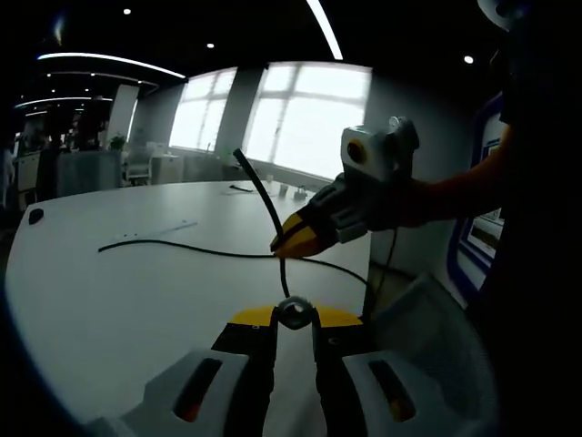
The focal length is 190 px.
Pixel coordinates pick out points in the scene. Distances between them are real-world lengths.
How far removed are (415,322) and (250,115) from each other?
11.174 feet

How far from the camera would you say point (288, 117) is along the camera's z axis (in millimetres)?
2650

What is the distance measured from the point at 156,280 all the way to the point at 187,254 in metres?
0.13

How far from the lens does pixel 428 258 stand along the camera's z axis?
2.02m

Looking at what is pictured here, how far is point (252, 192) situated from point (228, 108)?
107.34 inches

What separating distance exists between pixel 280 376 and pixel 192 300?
204 millimetres

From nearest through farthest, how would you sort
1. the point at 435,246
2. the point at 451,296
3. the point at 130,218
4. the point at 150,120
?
1. the point at 451,296
2. the point at 130,218
3. the point at 435,246
4. the point at 150,120

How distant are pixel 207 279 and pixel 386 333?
0.38 metres

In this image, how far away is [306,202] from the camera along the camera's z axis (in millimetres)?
1467

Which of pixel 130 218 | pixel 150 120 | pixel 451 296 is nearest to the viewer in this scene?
pixel 451 296

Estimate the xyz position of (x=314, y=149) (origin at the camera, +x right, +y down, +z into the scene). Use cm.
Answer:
(28.2, -98.9, 257.0)

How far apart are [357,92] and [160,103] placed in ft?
18.32

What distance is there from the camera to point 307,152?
2.62m

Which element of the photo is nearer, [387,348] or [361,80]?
[387,348]

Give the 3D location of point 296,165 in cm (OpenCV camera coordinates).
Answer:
(4.0, -79.9, 272.4)

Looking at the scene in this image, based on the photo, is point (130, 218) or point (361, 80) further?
point (361, 80)

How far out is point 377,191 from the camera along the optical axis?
0.629ft

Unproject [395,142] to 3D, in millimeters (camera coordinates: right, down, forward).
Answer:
(100, -77, 160)

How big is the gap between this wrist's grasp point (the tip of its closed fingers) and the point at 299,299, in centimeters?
0.8

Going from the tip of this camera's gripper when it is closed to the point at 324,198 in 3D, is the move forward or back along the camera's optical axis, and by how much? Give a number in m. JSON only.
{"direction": "forward", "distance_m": 0.110}

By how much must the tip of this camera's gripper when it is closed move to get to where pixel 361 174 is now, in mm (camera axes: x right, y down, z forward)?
(72, -110, 86)

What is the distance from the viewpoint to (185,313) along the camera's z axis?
0.26 meters

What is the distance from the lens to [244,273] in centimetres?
42.9

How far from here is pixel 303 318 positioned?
11.3 cm

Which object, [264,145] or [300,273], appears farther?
[264,145]

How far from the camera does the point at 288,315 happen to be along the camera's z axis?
0.374ft

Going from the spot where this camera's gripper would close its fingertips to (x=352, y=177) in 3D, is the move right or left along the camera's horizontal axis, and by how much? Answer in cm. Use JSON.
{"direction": "right", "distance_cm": 6.7}
